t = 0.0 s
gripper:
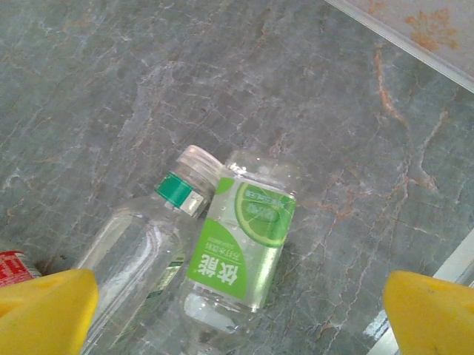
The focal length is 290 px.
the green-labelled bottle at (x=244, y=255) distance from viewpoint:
7.3 in
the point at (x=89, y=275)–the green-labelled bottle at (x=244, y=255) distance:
4.3 in
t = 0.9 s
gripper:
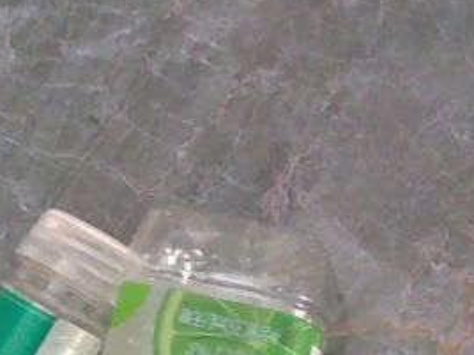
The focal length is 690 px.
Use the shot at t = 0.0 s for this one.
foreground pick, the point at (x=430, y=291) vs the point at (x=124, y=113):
the point at (x=430, y=291)
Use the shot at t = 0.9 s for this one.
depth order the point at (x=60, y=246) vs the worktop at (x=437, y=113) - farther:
the worktop at (x=437, y=113)
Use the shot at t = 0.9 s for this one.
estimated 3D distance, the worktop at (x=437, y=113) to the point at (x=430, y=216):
1.5 in
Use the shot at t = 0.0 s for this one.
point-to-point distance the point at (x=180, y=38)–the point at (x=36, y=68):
6.6 in
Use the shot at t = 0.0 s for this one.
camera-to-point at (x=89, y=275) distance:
3.5 in
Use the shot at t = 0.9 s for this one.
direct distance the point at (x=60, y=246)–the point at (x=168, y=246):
1.5 in
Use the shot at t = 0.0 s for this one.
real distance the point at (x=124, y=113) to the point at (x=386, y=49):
10.4 in
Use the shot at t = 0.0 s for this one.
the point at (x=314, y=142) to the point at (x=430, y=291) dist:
7.6 in
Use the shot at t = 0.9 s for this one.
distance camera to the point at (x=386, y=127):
9.8 in
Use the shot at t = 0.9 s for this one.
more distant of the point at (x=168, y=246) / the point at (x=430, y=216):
the point at (x=430, y=216)
